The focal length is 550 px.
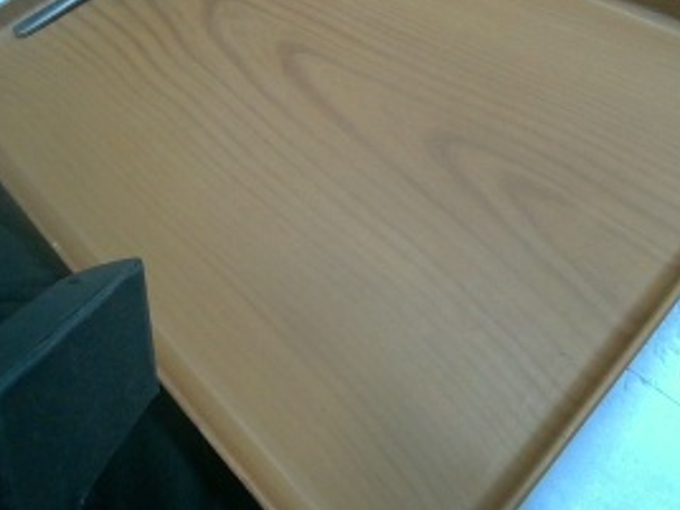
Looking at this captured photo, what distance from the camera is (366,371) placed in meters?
0.189

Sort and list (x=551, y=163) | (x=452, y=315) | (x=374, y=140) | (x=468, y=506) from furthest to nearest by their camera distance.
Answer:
(x=374, y=140) → (x=551, y=163) → (x=452, y=315) → (x=468, y=506)

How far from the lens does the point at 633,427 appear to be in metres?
0.168

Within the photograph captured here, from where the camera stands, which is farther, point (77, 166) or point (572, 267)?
point (77, 166)

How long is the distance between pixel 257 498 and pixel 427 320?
7.9 cm

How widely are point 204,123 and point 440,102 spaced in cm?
11.1

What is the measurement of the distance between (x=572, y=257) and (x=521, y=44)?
11.4 cm

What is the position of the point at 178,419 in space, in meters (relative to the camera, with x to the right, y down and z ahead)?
(-0.055, 0.057, 0.195)

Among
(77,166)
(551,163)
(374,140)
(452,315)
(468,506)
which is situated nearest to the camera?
(468,506)

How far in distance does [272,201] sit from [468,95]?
0.099 meters

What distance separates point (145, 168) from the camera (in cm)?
25.7

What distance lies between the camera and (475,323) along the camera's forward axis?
0.190 meters

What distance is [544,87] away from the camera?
0.236 metres

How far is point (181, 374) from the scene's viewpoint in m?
0.201

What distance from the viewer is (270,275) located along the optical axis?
21.6cm

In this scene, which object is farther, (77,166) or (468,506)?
(77,166)

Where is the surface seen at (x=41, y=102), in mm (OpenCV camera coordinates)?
(-156, -80, 295)

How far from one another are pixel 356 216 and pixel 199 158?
82 millimetres

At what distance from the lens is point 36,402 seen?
63mm

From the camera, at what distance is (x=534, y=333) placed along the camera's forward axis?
7.26 inches

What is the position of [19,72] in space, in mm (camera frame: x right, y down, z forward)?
(-178, -102, 313)

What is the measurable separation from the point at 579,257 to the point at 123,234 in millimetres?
185

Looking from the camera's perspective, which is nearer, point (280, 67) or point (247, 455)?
point (247, 455)
